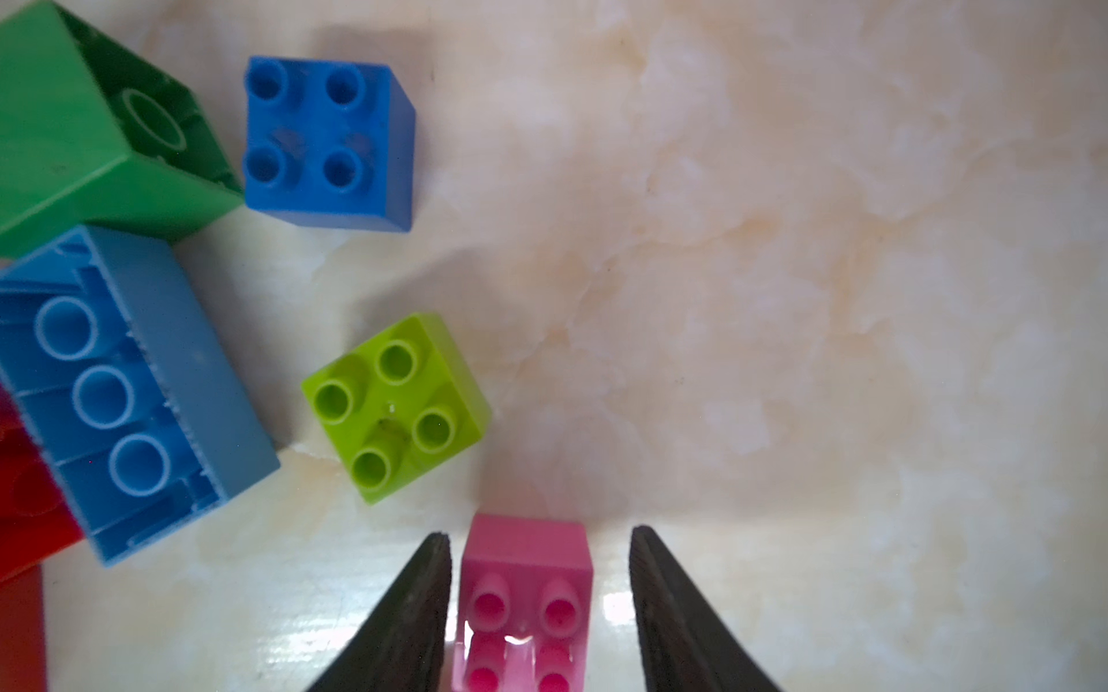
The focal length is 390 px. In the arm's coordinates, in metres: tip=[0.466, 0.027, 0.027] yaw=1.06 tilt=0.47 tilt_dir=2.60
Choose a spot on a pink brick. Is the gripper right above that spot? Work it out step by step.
Pink brick: pixel (527, 568)
Going straight down, the gripper lands at: (542, 553)
Error right in the picture: about -0.003 m
Error up in the picture: about -0.002 m
Picture right, in the arm's axes = (cos(yaw), sin(yaw)) = (cos(1.06), sin(1.06)) = (0.489, 0.872)
Picture up, in the arm's axes = (-sin(yaw), cos(yaw)) = (-0.872, 0.489)
Move = error right * picture right + error up * picture up = -0.003 * (0.489, 0.872) + (-0.002) * (-0.872, 0.489) = (0.000, -0.004) m
Target = tip + move = (0.466, 0.027) + (0.000, -0.004) = (0.466, 0.023) m
Length of the move = sqrt(0.000^2 + (-0.004)^2) = 0.004 m
Lined up (within 0.02 m)? 0.004 < 0.02, so yes
